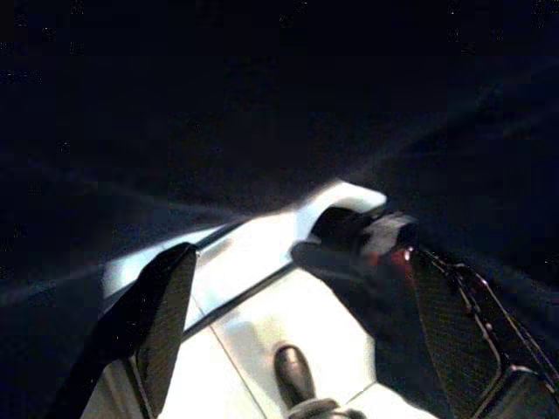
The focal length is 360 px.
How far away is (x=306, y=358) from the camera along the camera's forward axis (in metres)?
0.708

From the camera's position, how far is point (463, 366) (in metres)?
0.079

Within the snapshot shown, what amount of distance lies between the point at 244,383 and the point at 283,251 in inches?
10.53

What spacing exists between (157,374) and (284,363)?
0.670 metres

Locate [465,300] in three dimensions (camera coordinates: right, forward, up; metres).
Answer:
(0.041, 0.080, -0.021)

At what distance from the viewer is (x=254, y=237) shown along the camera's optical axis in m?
0.742

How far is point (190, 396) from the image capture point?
68.1 cm

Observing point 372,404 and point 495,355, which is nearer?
point 495,355

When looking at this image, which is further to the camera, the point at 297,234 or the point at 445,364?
the point at 297,234

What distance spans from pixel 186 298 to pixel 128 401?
0.038 m

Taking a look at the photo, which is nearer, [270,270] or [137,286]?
[137,286]

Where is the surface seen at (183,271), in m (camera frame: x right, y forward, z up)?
(-0.028, 0.101, -0.018)

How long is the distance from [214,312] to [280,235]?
0.205 meters

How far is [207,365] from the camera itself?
69.1 cm

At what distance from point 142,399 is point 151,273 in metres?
0.030

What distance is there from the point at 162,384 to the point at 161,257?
0.033 m

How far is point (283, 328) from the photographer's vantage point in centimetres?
71.2

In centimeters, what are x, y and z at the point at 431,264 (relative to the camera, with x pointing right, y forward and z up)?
(4.0, 9.4, -1.5)

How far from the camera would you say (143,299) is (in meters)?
0.081

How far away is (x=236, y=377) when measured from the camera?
0.692m

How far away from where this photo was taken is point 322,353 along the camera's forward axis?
0.708 meters
